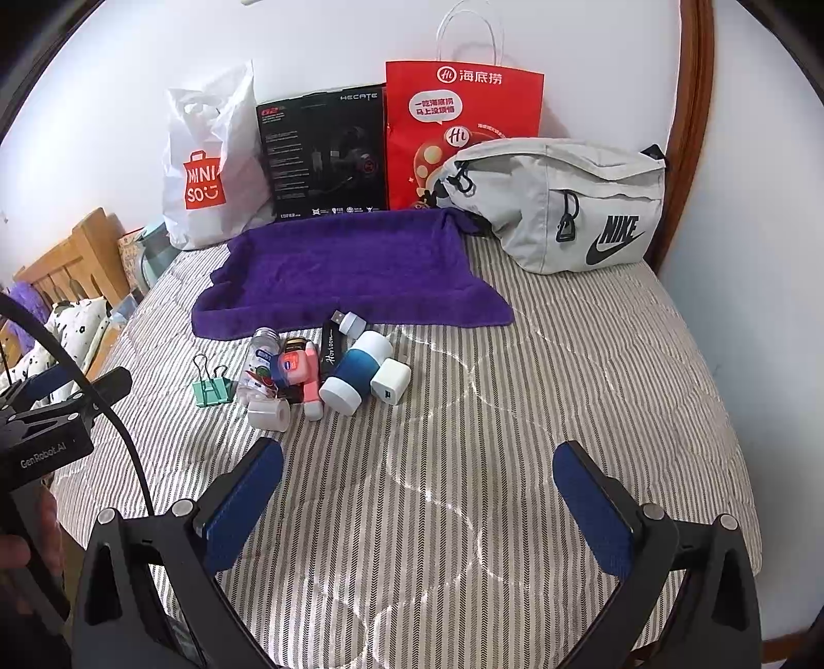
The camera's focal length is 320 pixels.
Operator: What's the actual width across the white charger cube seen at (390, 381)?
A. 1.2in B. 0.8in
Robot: A.
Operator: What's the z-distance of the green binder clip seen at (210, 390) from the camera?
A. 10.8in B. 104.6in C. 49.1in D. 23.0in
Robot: A.
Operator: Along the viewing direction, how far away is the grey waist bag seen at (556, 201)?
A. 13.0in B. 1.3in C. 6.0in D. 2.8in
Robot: A.
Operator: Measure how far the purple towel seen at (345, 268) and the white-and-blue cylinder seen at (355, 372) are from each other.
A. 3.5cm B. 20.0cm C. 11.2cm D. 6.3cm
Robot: B.
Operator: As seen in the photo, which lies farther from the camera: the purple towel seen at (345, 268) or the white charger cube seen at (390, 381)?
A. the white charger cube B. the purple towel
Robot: B.
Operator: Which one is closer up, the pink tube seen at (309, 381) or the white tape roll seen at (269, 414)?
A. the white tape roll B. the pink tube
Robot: A.
